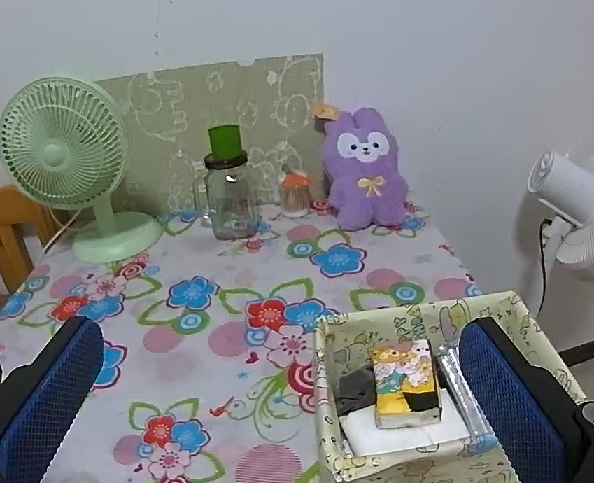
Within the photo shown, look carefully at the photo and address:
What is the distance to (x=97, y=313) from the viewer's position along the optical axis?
1.854 feet

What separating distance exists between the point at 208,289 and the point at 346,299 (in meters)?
0.20

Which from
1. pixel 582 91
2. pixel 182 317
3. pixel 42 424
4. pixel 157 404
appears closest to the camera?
pixel 42 424

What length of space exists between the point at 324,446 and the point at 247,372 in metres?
0.21

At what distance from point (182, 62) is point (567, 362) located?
4.816 feet

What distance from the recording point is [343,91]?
770 mm

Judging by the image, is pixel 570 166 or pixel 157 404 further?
pixel 570 166

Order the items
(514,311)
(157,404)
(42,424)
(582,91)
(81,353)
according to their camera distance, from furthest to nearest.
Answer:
1. (582,91)
2. (157,404)
3. (514,311)
4. (81,353)
5. (42,424)

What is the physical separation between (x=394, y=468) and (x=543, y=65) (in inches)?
33.97

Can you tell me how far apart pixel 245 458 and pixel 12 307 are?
467 mm

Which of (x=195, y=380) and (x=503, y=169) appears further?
(x=503, y=169)

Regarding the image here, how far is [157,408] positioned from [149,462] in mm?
71

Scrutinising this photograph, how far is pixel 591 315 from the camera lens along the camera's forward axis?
1.14 m

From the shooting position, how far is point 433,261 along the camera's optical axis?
622mm

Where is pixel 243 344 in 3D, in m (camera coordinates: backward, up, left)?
(-0.502, -0.123, 0.062)

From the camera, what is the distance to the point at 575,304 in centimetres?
110.8

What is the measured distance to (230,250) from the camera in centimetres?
70.5

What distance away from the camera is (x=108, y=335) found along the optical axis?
52.1 centimetres

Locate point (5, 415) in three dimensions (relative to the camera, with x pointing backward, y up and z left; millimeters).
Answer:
(-66, -36, 56)

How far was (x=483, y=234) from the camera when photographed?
3.074 ft

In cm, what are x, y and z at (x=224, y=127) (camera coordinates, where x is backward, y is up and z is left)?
(-67.8, 18.5, 11.7)

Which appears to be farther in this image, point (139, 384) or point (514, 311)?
point (139, 384)

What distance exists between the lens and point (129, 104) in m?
0.75
